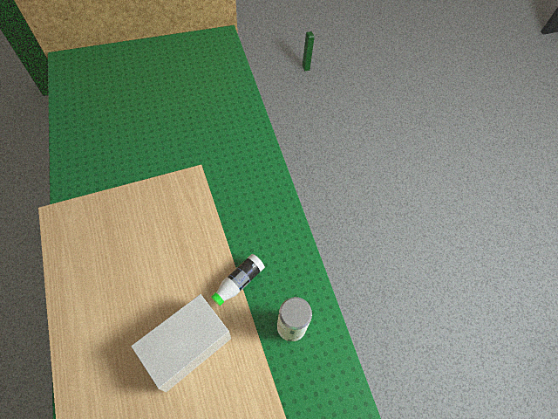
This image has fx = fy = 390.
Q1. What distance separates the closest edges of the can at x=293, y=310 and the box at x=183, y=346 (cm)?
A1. 10.4 cm

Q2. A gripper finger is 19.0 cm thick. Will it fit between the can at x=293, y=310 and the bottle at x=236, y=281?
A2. No

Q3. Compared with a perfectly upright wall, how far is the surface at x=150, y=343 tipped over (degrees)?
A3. 90°

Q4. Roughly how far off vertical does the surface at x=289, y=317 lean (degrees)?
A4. 89°

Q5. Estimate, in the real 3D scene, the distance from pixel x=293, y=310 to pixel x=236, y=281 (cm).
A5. 16.6 cm

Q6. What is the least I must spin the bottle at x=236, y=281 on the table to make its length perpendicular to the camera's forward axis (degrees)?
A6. 47°

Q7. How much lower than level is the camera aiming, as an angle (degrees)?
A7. 60°

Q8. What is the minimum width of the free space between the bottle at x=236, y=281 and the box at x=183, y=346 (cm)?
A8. 1.8 cm

